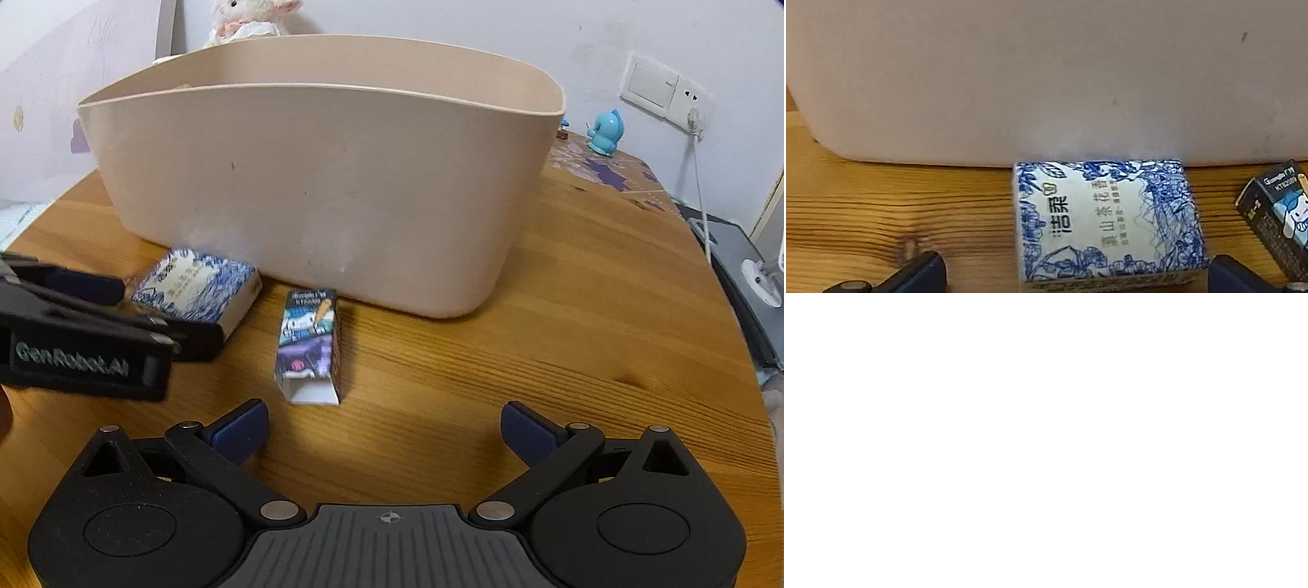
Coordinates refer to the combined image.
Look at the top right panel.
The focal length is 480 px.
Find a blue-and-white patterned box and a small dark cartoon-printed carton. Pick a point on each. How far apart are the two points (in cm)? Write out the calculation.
Blue-and-white patterned box: pixel (1108, 228), depth ≈ 15.5 cm
Small dark cartoon-printed carton: pixel (1301, 233), depth ≈ 15.9 cm
Gap in the image plane ≈ 7.1 cm
Depth gap = 15.9 − 15.5 = 0.4 cm
Total distance = √(gap in the image plane² + depth gap²) = √(7.1² + 0.4²) = 7.1 cm
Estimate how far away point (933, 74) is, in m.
0.137
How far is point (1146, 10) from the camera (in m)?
0.121
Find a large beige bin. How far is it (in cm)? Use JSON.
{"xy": [1091, 9], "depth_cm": 12.0}
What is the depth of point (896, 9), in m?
0.116
